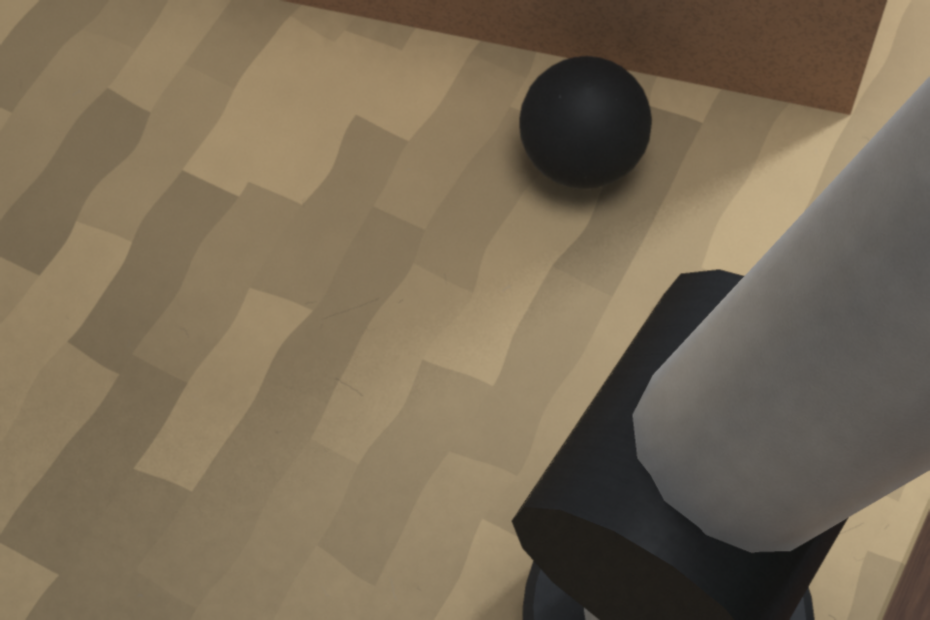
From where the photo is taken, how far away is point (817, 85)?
77.0cm

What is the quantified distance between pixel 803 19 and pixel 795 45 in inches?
0.72

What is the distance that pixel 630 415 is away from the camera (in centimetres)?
49.1

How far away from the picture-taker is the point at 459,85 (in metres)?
0.79

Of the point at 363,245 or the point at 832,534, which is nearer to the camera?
the point at 832,534

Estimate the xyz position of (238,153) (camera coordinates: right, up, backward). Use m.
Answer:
(-0.102, 0.071, -0.780)

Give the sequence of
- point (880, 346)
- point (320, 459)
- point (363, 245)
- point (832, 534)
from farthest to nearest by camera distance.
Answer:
point (363, 245), point (320, 459), point (832, 534), point (880, 346)

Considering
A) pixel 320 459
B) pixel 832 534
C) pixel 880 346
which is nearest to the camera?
pixel 880 346

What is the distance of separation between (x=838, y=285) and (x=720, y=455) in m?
0.09

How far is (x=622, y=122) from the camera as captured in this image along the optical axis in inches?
28.50

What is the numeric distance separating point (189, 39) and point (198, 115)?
44mm

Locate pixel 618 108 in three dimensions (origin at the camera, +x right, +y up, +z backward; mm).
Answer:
(64, 84, -723)

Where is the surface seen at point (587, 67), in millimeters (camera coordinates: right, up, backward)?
(52, 103, -730)

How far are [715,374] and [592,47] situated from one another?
1.300ft

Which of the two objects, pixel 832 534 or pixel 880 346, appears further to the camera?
pixel 832 534

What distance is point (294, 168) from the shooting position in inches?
30.54

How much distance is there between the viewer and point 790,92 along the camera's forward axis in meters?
0.78

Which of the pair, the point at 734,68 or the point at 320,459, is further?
the point at 734,68

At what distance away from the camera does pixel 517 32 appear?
792 millimetres

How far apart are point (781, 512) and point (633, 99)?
327 millimetres

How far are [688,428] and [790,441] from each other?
48mm

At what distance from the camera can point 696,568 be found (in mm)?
465

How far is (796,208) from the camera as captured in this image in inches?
29.96
